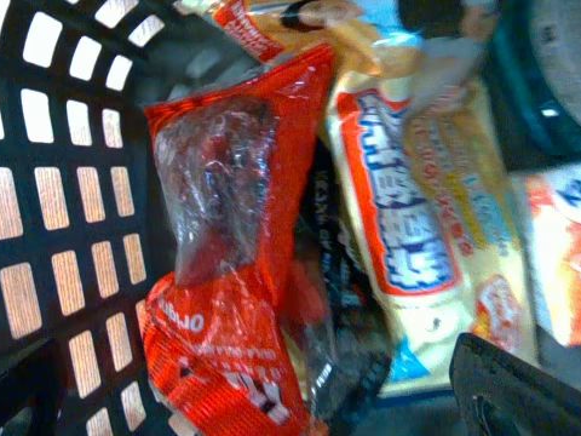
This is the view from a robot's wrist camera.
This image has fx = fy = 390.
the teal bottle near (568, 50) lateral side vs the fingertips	right
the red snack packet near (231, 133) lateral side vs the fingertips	left
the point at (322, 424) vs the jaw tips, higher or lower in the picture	lower
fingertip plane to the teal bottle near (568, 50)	2 inches
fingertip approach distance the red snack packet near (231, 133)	3 inches
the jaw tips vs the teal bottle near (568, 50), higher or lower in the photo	lower
